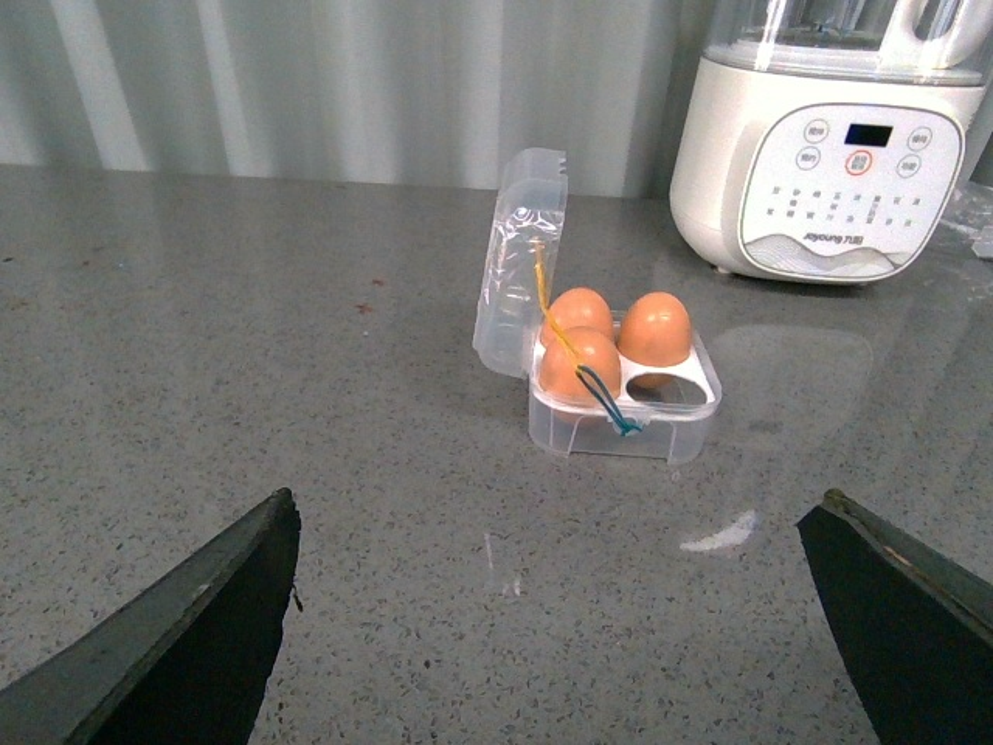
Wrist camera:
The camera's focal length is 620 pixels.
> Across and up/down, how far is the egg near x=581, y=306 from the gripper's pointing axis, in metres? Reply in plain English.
Move 0.039 metres to the right and 0.068 metres down.
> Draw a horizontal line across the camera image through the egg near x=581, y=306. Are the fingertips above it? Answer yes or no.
No.
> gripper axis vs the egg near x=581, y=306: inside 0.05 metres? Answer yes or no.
no
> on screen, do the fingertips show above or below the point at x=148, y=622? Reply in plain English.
The fingertips appear above the point at x=148, y=622 in the 2D image.
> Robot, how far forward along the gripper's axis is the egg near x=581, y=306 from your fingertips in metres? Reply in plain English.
Looks like 0.244 metres.
